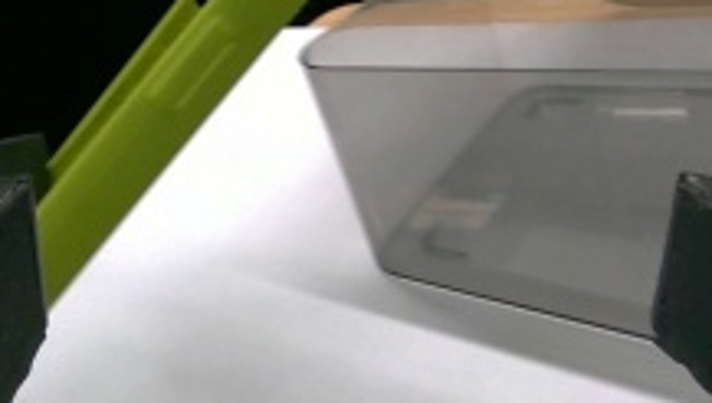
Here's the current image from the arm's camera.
Seen from the camera, the surface at (460,319) lies at a depth of 10.6 in.
Judging by eye, the surface at (234,63) is 5.2 in from the camera.
Between the surface at (129,172) and the surface at (149,227), the nearer to the camera turns out to be the surface at (129,172).
